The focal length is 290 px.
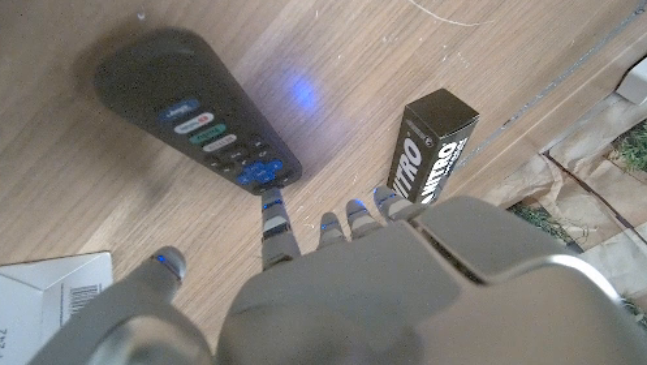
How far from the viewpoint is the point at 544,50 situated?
0.305m

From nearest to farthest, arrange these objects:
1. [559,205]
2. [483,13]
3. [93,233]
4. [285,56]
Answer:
[285,56] → [93,233] → [483,13] → [559,205]

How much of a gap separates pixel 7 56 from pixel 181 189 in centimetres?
10.2

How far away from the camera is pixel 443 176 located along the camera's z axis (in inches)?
11.45

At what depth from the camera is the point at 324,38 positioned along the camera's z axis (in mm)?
163

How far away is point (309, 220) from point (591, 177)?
0.564m

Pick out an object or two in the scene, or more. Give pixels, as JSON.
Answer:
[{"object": "remote", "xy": [195, 125]}]

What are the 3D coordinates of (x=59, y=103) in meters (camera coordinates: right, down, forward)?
(-0.114, -0.031, 0.122)

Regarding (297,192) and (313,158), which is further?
(297,192)

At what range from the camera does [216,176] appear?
0.199 m

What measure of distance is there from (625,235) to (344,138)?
1.860 feet

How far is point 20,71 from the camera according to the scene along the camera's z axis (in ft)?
0.355

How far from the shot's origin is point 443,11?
19.4 cm

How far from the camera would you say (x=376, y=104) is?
0.230 m

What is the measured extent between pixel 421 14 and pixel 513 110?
0.265m

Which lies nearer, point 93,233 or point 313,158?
point 93,233

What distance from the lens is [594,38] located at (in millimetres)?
347

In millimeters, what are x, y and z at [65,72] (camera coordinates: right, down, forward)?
(-105, -41, 115)
